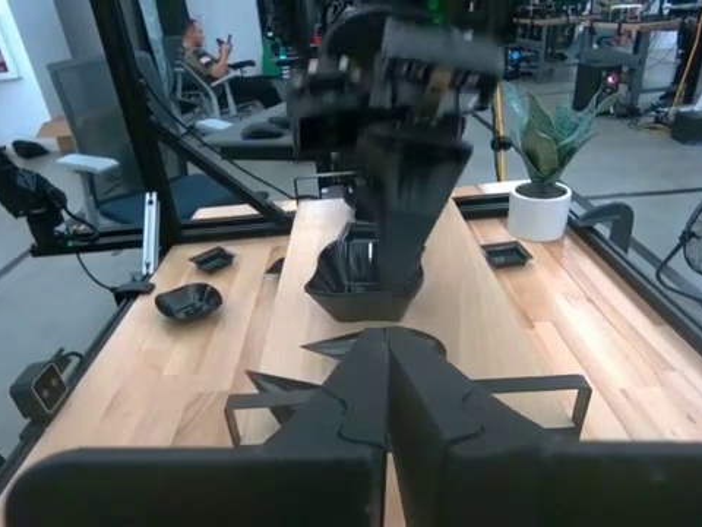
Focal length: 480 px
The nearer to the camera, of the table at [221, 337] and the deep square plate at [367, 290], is the deep square plate.
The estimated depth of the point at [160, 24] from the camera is 4756 millimeters.
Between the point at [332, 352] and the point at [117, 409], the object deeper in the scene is the point at [117, 409].
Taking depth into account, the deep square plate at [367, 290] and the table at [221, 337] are 322 millimeters apart.
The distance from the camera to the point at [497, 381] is 276 millimeters.
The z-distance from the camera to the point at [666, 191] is 2981 millimeters.
